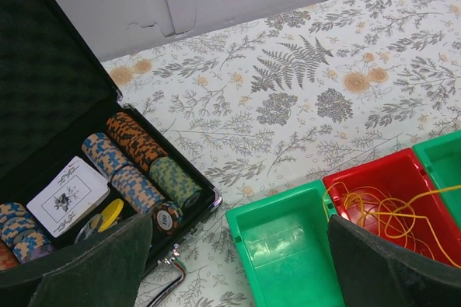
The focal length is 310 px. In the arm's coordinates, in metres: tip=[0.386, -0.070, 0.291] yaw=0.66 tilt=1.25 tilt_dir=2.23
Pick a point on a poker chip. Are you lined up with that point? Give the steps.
Poker chip: at (168, 175)
Spot straight below the gripper: (241, 273)
Offset right in the image ≈ -0.095 m
Offset up in the image ≈ 0.117 m
Image right, in the arm's axes = (cos(yaw), sin(yaw)) = (cos(0.66), sin(0.66)) = (0.790, 0.613)
Image up, in the arm's axes = (-sin(yaw), cos(yaw)) = (-0.613, 0.790)
Move = offset right × image right + offset up × image up = -0.095 × (0.790, 0.613) + 0.117 × (-0.613, 0.790) = (-0.147, 0.034) m
Goal = tip + move = (0.386, -0.070) + (-0.147, 0.034) = (0.239, -0.036) m
Distance to move = √((-0.147)² + 0.034²) = 0.151 m
Lined up (within 0.02 m)? 0.151 ≥ 0.02, so no
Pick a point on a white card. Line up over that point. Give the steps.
White card: at (78, 190)
Spot straight below the gripper: (241, 273)
Offset right in the image ≈ -0.220 m
Offset up in the image ≈ 0.103 m
Image right, in the arm's axes = (cos(yaw), sin(yaw)) = (cos(0.66), sin(0.66)) = (0.790, 0.613)
Image up, in the arm's axes = (-sin(yaw), cos(yaw)) = (-0.613, 0.790)
Move = offset right × image right + offset up × image up = -0.220 × (0.790, 0.613) + 0.103 × (-0.613, 0.790) = (-0.237, -0.053) m
Goal = tip + move = (0.386, -0.070) + (-0.237, -0.053) = (0.149, -0.123) m
Distance to move = √((-0.237)² + (-0.053)²) = 0.243 m
Lined up before moving (within 0.02 m)? 0.243 ≥ 0.02, so no
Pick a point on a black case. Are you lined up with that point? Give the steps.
Black case: at (59, 97)
Spot straight below the gripper: (241, 273)
Offset right in the image ≈ -0.237 m
Offset up in the image ≈ 0.208 m
Image right, in the arm's axes = (cos(yaw), sin(yaw)) = (cos(0.66), sin(0.66)) = (0.790, 0.613)
Image up, in the arm's axes = (-sin(yaw), cos(yaw)) = (-0.613, 0.790)
Move = offset right × image right + offset up × image up = -0.237 × (0.790, 0.613) + 0.208 × (-0.613, 0.790) = (-0.315, 0.019) m
Goal = tip + move = (0.386, -0.070) + (-0.315, 0.019) = (0.071, -0.051) m
Distance to move = √((-0.315)² + 0.019²) = 0.316 m
Lined up (within 0.02 m)? 0.316 ≥ 0.02, so no
